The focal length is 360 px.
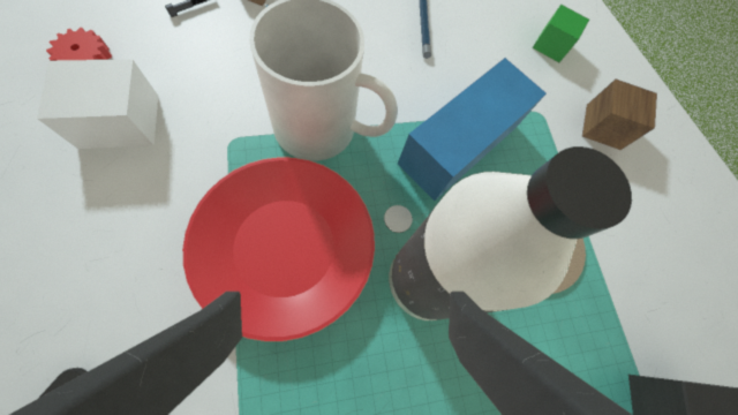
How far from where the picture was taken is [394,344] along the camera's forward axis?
299 mm

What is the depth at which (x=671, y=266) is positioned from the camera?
1.149 ft

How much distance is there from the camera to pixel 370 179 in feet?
1.135

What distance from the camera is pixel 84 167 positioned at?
324 mm

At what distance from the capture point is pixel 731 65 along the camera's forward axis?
1.521 metres

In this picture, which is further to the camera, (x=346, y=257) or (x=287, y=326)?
(x=346, y=257)

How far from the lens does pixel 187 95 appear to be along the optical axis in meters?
0.359

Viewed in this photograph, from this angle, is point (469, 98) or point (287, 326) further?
point (469, 98)

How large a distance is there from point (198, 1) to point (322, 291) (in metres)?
0.335

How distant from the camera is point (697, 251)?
35.8cm

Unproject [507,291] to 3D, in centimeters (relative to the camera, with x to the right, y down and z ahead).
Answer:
(6.2, 3.7, 16.1)

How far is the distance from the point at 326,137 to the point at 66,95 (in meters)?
0.210

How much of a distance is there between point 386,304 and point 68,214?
11.06 inches

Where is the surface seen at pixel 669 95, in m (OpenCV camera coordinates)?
(0.350, -0.131, 0.423)

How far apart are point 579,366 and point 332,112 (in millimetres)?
294

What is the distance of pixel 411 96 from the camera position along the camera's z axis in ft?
1.265

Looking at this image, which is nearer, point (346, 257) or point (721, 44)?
point (346, 257)
